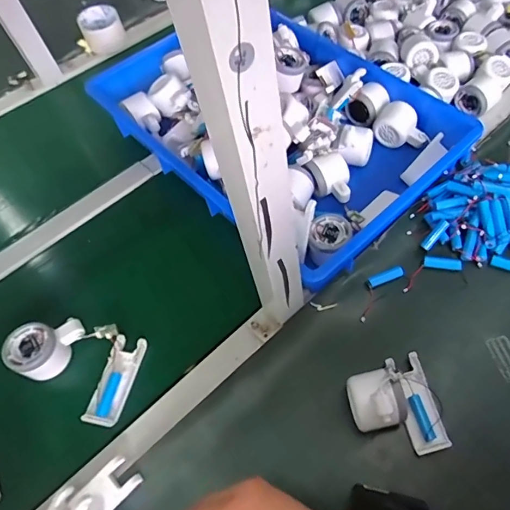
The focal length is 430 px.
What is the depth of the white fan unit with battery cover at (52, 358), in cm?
51.6
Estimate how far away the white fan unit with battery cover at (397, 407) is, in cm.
45.7
